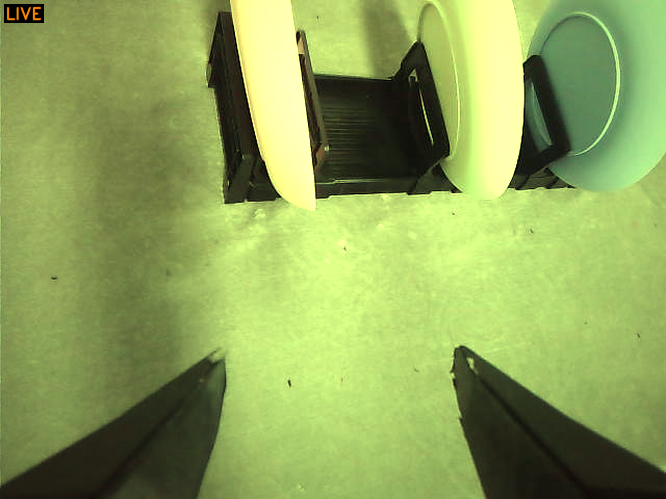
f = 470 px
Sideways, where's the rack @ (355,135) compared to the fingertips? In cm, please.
Right: 1.3 cm.

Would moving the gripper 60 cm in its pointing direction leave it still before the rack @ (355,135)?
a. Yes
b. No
b

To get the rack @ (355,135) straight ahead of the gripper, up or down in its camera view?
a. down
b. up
b

